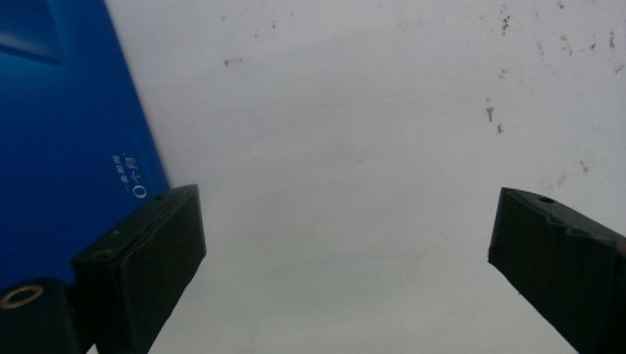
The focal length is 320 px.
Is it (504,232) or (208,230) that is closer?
(504,232)

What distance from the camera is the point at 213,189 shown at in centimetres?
18.8

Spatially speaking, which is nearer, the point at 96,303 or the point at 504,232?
the point at 96,303

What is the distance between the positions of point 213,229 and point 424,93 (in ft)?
0.47

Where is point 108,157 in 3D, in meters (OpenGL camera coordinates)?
(-0.094, 0.009, -0.145)

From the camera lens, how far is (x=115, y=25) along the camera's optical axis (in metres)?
0.17

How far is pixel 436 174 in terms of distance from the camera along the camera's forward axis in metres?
0.18

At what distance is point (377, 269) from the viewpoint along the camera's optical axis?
7.55 inches

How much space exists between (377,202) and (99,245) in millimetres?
143

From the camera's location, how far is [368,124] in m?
0.18

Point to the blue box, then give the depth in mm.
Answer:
(67, 148), 125 mm

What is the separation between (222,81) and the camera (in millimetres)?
176

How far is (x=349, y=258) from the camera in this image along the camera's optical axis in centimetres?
19.2

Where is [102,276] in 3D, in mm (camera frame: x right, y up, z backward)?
(-40, -19, -60)

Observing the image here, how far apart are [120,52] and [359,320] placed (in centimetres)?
20.8

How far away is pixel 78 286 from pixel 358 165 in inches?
5.57

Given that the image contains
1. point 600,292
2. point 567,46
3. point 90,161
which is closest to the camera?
point 600,292

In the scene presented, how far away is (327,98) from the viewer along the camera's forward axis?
175 mm
